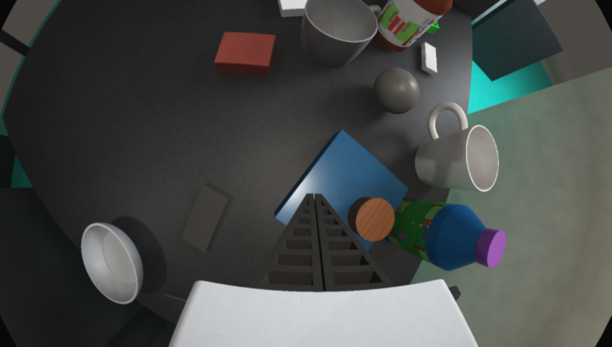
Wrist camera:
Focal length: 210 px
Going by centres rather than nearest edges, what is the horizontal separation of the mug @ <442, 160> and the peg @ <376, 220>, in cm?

13.5 cm

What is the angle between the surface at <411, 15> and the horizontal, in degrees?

90°

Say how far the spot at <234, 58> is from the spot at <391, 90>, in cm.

17.5 cm

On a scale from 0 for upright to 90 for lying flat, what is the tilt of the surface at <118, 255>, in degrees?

90°

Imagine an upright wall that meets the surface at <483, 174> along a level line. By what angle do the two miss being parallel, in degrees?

2°

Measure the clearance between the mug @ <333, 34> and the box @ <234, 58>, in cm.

3.0 cm

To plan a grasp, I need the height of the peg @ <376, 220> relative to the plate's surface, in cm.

2.2 cm

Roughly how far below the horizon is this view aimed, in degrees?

81°

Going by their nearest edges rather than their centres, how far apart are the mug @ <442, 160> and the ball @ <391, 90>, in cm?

2.4 cm

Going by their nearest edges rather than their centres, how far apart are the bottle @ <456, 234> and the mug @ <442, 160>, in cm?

2.6 cm

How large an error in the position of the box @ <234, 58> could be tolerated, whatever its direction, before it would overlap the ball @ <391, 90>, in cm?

12.2 cm

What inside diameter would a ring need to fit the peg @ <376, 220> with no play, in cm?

4.0 cm

